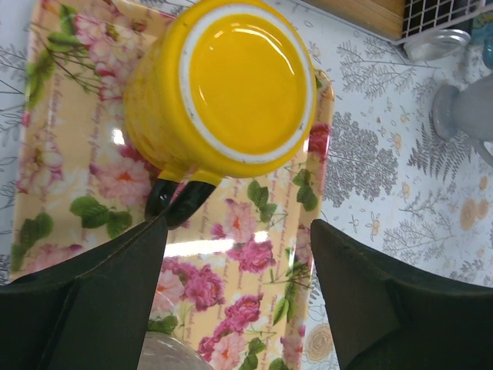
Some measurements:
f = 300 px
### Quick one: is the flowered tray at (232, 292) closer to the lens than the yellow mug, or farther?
farther

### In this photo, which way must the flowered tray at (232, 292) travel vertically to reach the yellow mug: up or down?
up

